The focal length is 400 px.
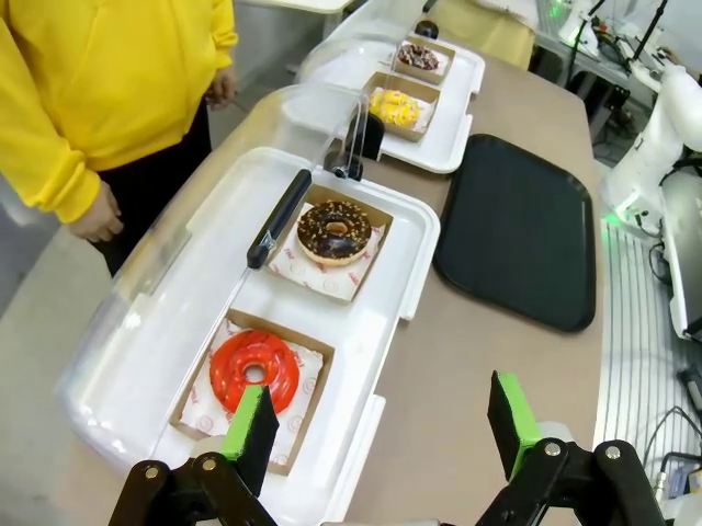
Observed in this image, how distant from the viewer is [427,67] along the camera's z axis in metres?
0.741

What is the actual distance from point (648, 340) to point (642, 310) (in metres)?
0.070

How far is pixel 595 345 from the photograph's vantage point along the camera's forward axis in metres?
0.498

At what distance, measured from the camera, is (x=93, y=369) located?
366 millimetres

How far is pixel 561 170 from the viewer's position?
671 millimetres

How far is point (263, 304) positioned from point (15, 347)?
1.358 metres

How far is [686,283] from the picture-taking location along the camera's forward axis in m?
0.616

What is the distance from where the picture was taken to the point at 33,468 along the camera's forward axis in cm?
91.3

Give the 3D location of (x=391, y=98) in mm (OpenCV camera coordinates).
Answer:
(71, -300, 652)

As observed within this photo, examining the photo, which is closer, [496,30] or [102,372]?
[102,372]

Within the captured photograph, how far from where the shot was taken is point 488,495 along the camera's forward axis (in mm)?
380

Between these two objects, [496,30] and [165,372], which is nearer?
[165,372]

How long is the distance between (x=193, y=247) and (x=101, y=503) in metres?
0.333

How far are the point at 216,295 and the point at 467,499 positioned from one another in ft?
1.230

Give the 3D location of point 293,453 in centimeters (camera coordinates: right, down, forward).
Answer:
(-5.9, 18.8, 37.3)

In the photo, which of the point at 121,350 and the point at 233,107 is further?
the point at 233,107

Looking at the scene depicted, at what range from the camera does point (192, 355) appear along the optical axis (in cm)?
41.5
